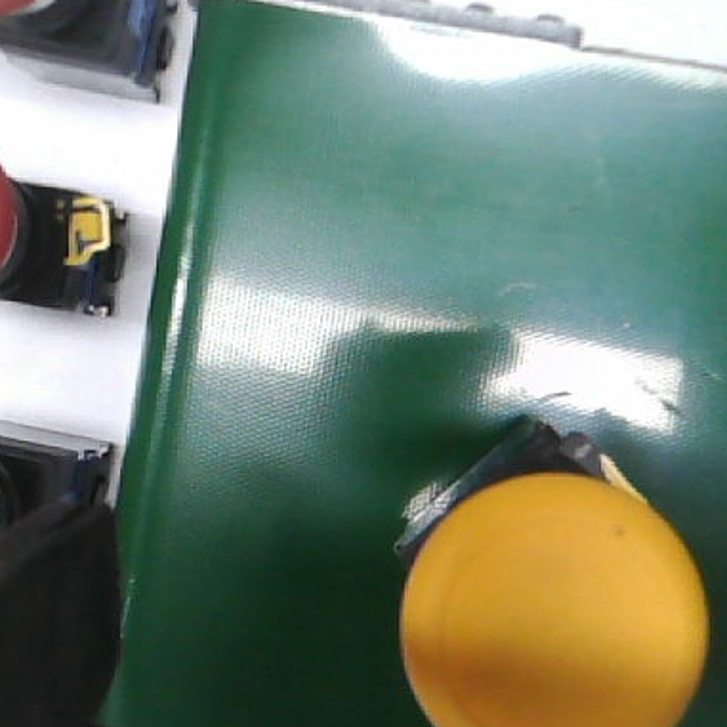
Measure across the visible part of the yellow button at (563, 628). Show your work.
Actual size ≈ 3.6 cm
Edge pixels: (401, 628), (706, 628)
Size in the image = 706 − 401 = 305 px
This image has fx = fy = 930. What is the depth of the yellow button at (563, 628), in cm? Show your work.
Depth = focal length × actual size ÷ size in the image = 930 × 3.6 ÷ 305 = 11.0 cm
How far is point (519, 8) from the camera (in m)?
0.260
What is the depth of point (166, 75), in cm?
25.8
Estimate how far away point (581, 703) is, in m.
0.106
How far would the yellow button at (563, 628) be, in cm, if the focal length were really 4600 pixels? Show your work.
Depth = focal length × actual size ÷ size in the image = 4600 × 3.6 ÷ 305 = 54.3 cm
